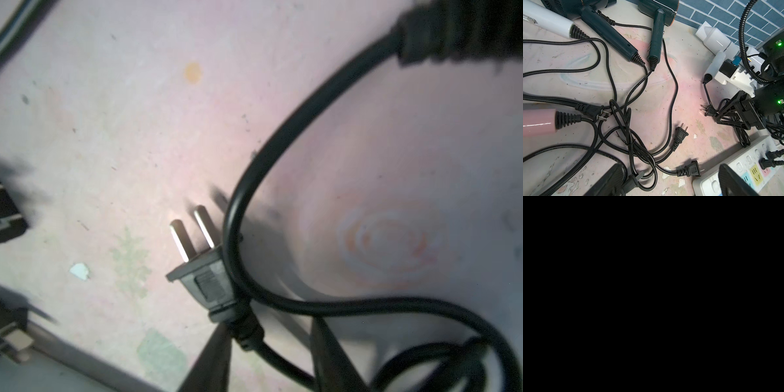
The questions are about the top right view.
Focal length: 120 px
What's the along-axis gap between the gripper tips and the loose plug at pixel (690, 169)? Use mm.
86 mm.

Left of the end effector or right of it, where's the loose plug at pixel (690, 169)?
Hmm, right.

